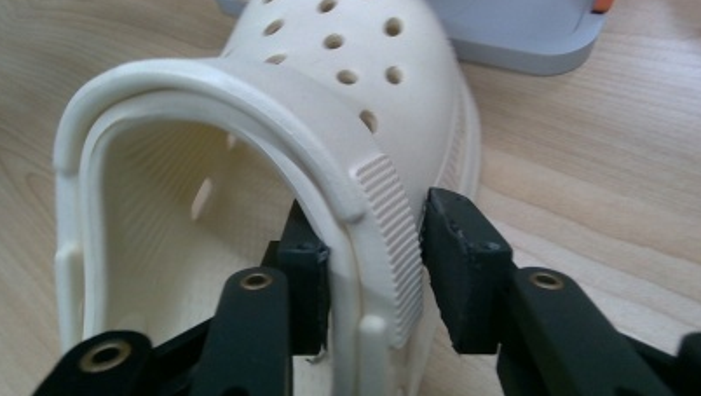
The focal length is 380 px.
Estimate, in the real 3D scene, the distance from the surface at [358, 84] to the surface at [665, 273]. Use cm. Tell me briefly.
I'd say 12.6 cm.
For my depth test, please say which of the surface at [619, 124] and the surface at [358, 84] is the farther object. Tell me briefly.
I'd go with the surface at [619, 124].
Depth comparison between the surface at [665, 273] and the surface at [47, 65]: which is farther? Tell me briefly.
It's the surface at [47, 65].
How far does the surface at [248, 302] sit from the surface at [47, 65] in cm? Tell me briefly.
The distance is about 32.5 cm.
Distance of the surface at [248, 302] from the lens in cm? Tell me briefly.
Roughly 6.3 cm.
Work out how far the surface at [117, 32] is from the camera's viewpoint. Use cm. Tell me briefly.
Roughly 28.1 cm.
